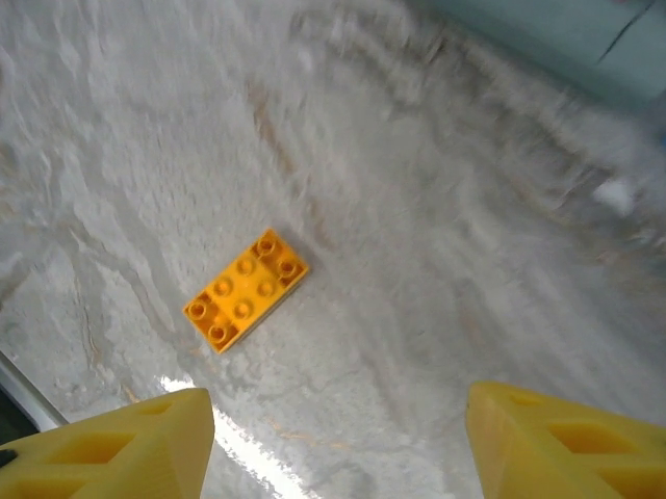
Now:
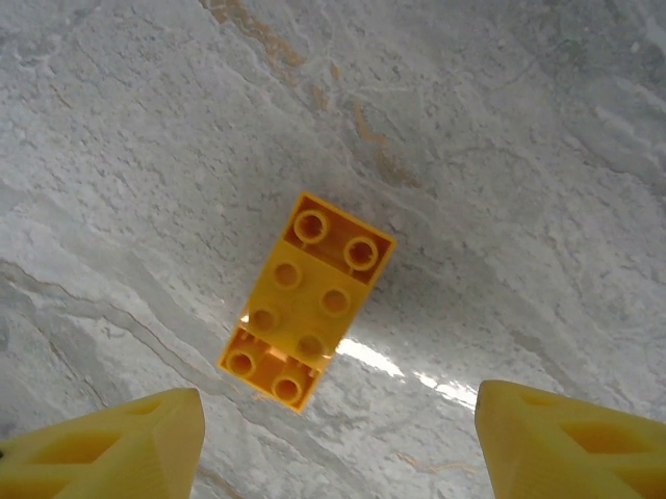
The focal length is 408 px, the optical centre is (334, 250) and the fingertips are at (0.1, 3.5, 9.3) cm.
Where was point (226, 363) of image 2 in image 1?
[188, 309]
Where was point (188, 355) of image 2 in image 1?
[161, 310]
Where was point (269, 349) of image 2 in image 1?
[217, 306]
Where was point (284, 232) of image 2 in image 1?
[251, 247]
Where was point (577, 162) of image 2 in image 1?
[418, 266]
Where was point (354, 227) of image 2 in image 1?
[288, 254]
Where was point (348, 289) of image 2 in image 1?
[273, 285]
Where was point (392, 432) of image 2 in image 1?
[269, 401]
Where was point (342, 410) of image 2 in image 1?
[243, 376]
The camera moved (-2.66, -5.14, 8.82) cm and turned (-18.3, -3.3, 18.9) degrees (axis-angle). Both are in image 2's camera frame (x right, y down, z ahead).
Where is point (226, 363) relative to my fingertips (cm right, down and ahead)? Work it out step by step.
Same point in image 1: (188, 309)
Lens distortion: small
Corrected for the turn = (188, 309) rotated by (18.3, 3.3, -18.9) degrees = (220, 219)
Parallax in y = 219 - 363 = -144 px
Pixels from centre = 219 - 250 = -31 px
Depth = (focal length × move down - pixels from centre × move ahead) / parallax = (408 × (-5.14) - (-31) × 8.82) / (-144) = (-2097.12 - (-273.42)) / (-144) = -1823.7 / (-144) = 12.7 cm
Right of the camera = (x - centre x) × depth / focal length = (226 - 334) × 12.7 / 408 = -3.4 cm
Down from the camera = (y - centre y) × depth / focal length = (363 - 250) × 12.7 / 408 = 3.5 cm
From the fingertips = (right, down, depth) - fingertips = (-3.4, 3.5, 12.7) - (0.1, 3.5, 9.3) = (-3.5, 0.0, 3.4) cm
Would closing now pinch that exact spot? no
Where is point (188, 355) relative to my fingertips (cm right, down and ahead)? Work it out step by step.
Same point in image 1: (161, 310)
Lens distortion: small
Corrected for the turn = (161, 310) rotated by (18.3, 3.3, -18.9) degrees = (197, 229)
Parallax in y = 229 - 355 = -126 px
Pixels from centre = 229 - 250 = -21 px
Depth = (focal length × move down - pixels from centre × move ahead) / parallax = (408 × (-5.14) - (-21) × 8.82) / (-126) = (-2097.12 - (-185.22)) / (-126) = -1911.9 / (-126) = 15.2 cm
Right of the camera = (x - centre x) × depth / focal length = (188 - 334) × 15.2 / 408 = -5.4 cm
Down from the camera = (y - centre y) × depth / focal length = (355 - 250) × 15.2 / 408 = 3.9 cm
From the fingertips = (right, down, depth) - fingertips = (-5.4, 3.9, 15.2) - (0.1, 3.5, 9.3) = (-5.5, 0.4, 5.9) cm
Would closing now pinch that exact spot? no
